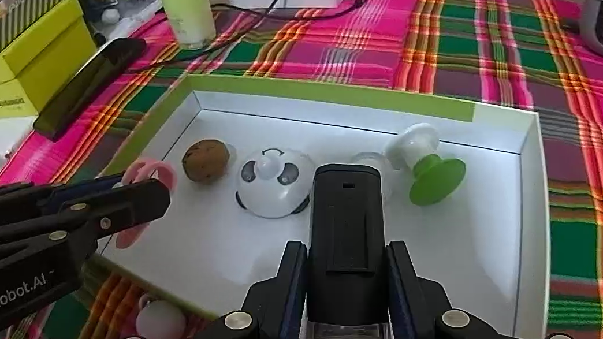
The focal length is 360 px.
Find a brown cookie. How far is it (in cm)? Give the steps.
Pixel: (204, 162)
Edge pixels: (197, 142), (216, 180)
Span in the image = √((216 − 197)² + (180 − 142)²) = 42 px
True span ≈ 2.5 cm
Depth = focal length × true span ÷ span in the image = 360 × 2.5 ÷ 42 = 21.4 cm
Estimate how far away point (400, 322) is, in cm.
8.4
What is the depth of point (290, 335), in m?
0.078
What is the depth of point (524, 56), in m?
0.280
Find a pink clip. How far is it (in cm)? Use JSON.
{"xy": [140, 170], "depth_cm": 15.3}
